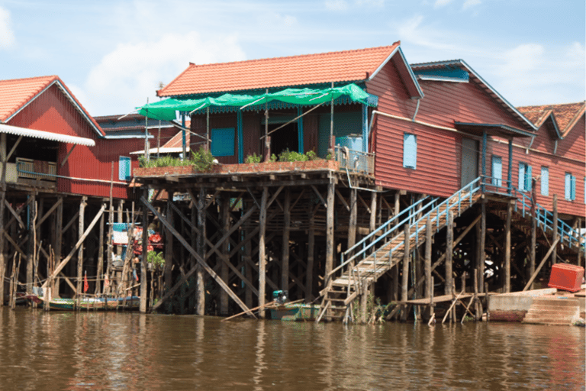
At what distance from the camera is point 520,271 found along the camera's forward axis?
37.5 m

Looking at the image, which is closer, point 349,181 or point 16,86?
point 349,181

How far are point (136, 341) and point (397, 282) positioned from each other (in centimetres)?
1128

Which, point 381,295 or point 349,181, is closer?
point 349,181

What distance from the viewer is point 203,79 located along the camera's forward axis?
1347 inches

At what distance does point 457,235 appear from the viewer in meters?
38.2

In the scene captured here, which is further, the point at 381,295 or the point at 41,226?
the point at 41,226

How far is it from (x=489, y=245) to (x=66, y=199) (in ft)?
59.7

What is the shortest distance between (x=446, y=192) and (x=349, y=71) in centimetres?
658

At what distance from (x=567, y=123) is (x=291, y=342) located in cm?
2482

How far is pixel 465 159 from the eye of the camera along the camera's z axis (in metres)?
35.6

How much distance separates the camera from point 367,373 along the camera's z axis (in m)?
17.5

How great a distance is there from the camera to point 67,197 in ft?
125

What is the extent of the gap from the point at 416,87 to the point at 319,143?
13.9ft

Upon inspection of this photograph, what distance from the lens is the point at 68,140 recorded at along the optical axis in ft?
121

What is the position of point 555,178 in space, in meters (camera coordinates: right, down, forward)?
(12.19, -0.80, 41.66)

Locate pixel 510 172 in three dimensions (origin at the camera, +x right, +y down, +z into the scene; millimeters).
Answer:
(8532, -911, 35188)

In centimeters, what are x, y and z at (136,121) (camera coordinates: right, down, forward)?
(-881, -418, 5050)

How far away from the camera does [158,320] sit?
95.8ft

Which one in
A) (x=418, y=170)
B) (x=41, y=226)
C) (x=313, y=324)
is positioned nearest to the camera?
(x=313, y=324)

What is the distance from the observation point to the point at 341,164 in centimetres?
2897

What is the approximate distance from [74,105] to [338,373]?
24.2 m

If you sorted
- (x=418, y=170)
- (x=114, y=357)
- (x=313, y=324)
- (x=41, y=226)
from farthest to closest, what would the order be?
(x=41, y=226), (x=418, y=170), (x=313, y=324), (x=114, y=357)
